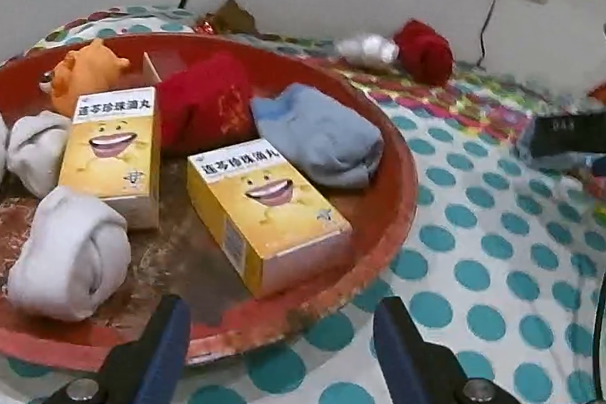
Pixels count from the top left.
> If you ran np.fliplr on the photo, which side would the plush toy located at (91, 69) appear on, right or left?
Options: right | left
right
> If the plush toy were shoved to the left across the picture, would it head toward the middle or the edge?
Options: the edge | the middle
the edge
